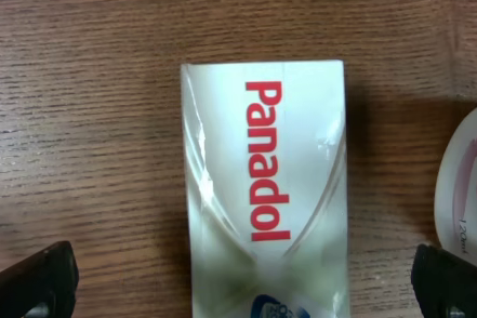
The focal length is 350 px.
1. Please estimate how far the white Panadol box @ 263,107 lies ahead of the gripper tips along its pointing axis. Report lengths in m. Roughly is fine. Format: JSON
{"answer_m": 0.03}
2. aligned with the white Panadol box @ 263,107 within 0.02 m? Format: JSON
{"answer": false}
